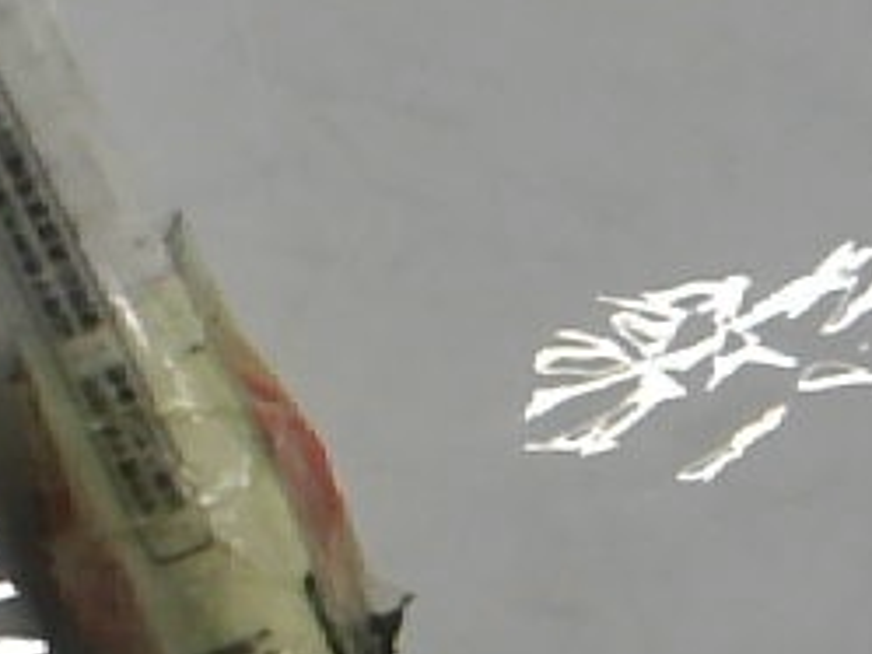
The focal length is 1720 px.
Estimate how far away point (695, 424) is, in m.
0.21
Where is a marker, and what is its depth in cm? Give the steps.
Location: (201, 533)
Edges: (40, 469), (268, 371)
Span in pixels = sqrt((268 - 40)**2 + (469 - 371)**2) = 248 px
True span ~ 2.4 cm
Distance = focal length * true span / span in pixels = 1720 * 2.4 / 248 = 16.6 cm
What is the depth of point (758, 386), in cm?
21.0
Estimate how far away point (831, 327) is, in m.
0.21
